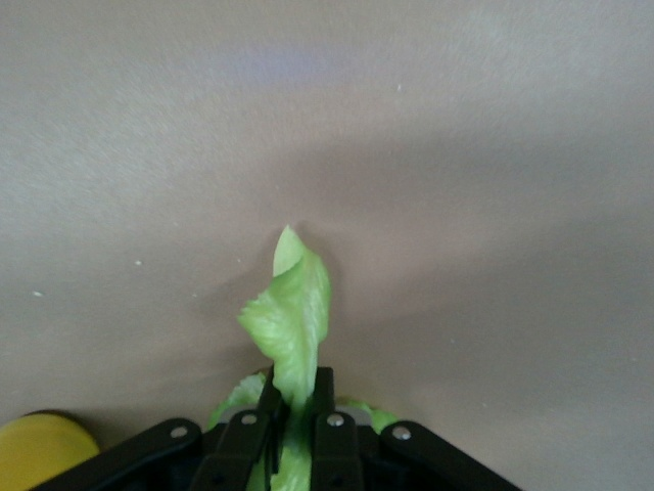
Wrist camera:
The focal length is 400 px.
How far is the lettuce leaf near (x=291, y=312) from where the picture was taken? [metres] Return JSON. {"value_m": 0.144}
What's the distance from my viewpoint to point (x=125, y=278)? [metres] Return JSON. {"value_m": 0.160}
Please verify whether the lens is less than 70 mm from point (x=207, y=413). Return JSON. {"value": false}
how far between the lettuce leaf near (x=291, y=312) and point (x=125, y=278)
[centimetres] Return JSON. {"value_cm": 7.2}
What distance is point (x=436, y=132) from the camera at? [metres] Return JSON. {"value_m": 0.154}
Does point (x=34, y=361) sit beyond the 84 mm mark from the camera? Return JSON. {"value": true}
